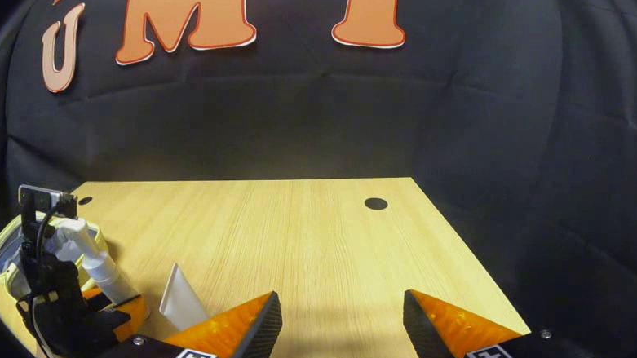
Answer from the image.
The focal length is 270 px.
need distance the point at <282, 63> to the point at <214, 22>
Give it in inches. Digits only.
7.4
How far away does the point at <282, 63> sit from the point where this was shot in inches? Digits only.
19.6
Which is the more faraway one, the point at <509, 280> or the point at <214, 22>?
point at <509, 280>
